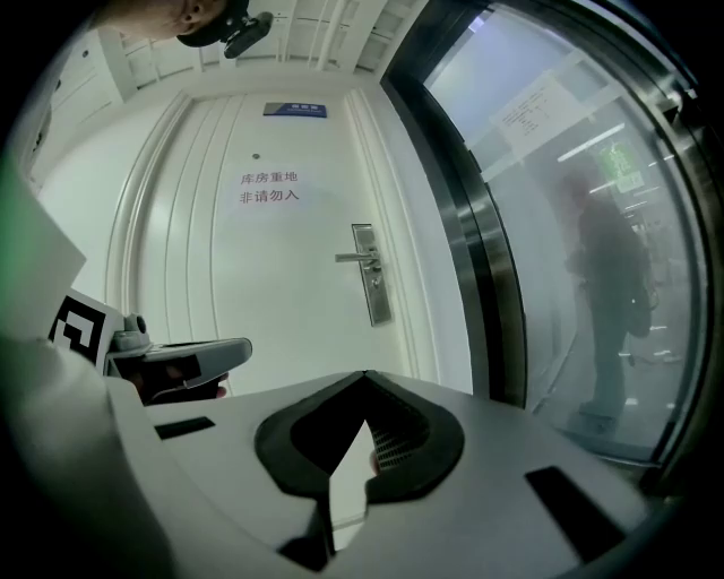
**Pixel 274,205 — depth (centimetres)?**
45.3 centimetres.

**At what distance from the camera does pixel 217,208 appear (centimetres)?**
38.8 centimetres.

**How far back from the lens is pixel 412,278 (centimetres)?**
52.9 centimetres.

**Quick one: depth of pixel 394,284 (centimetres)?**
53.1 centimetres.

